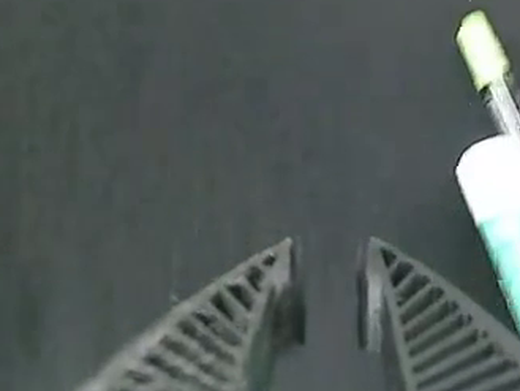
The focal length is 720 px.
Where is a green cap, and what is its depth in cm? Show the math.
Position in the image: (481, 46)
Endpoints: (464, 56), (499, 41)
Span in the image = sqrt((499 - 464)^2 + (56 - 41)^2) = 38 px
True span ≈ 1.3 cm
Depth = focal length * true span / span in the image = 720 * 1.3 / 38 = 24.6 cm
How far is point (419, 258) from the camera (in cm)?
22.8
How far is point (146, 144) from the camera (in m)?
0.235
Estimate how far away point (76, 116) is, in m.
0.237
